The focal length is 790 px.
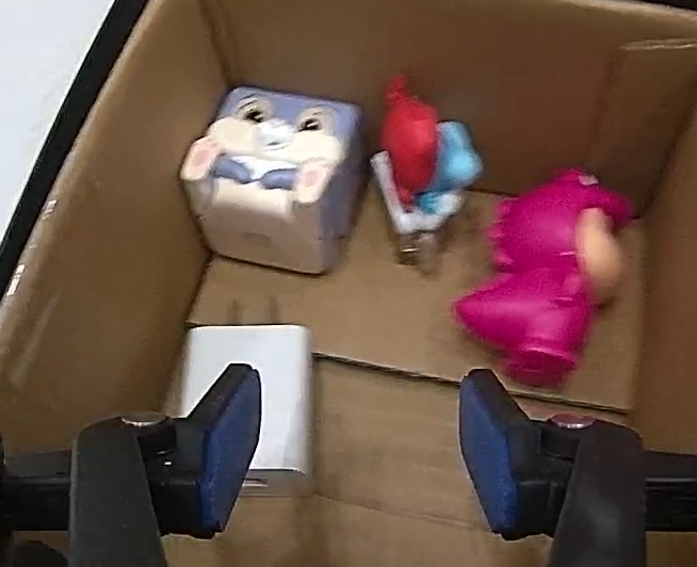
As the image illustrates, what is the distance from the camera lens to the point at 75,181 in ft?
0.593

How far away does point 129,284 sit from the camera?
0.215m

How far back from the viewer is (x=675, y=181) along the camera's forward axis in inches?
8.59

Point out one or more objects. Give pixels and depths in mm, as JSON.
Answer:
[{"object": "cardboard box", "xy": [694, 227], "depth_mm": 190}, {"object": "pink figurine", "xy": [545, 275], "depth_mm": 222}]

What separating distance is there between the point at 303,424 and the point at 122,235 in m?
0.072

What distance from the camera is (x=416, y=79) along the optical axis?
0.228 m

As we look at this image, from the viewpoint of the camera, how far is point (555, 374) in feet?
0.720

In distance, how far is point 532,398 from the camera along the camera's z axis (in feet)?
0.778

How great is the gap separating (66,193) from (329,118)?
92 mm

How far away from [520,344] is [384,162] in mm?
71

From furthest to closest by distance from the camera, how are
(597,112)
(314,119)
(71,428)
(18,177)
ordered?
(18,177), (314,119), (597,112), (71,428)

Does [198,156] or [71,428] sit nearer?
[71,428]

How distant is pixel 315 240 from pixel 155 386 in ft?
0.224

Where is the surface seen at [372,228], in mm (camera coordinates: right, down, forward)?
(8, -19, 267)

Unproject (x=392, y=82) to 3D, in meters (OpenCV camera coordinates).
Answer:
(0.013, -0.060, 0.232)

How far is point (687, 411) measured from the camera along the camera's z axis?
165 millimetres

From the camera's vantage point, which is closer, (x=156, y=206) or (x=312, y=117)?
(x=156, y=206)

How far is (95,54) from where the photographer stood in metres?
0.281
